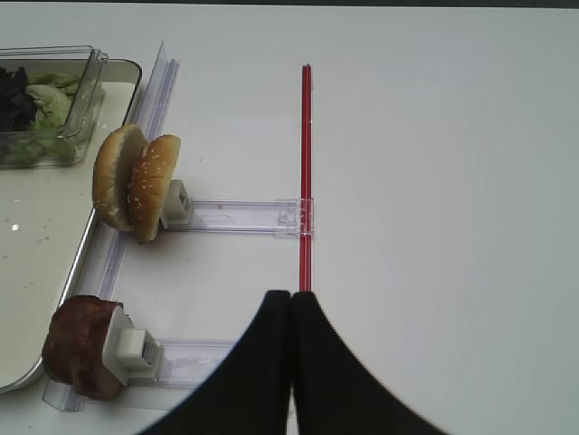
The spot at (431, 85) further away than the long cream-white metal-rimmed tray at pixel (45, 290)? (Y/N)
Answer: Y
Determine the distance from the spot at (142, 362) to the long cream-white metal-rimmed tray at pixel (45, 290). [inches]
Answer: 4.9 inches
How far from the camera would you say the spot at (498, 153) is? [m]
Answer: 0.457 metres
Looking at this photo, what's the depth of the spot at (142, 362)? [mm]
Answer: 300 millimetres
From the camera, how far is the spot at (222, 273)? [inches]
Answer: 14.8 inches
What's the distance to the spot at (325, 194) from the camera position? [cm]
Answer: 42.7 centimetres
